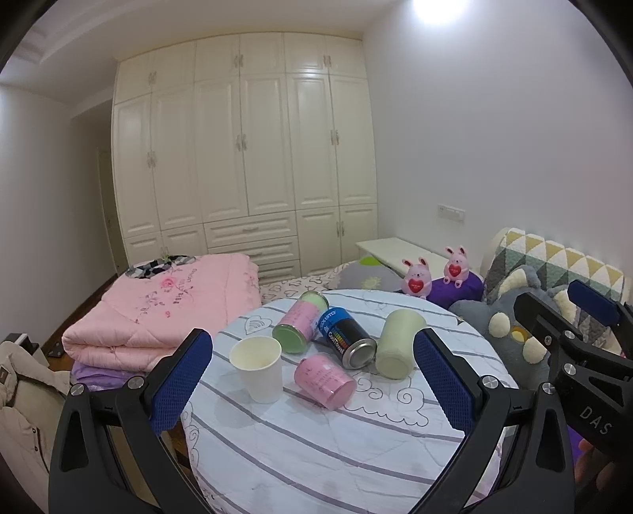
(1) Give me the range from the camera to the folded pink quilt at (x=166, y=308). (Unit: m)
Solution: Maybe 0.882 m.
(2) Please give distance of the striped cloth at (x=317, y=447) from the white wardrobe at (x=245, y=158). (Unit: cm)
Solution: roughly 196.7 cm
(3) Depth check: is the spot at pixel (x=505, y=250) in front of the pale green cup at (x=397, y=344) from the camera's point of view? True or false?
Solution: false
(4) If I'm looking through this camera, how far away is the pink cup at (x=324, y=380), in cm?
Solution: I'd estimate 28.8 cm.
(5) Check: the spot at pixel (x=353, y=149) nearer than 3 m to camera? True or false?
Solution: true
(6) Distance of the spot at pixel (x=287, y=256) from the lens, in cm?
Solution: 212.9 cm, roughly.
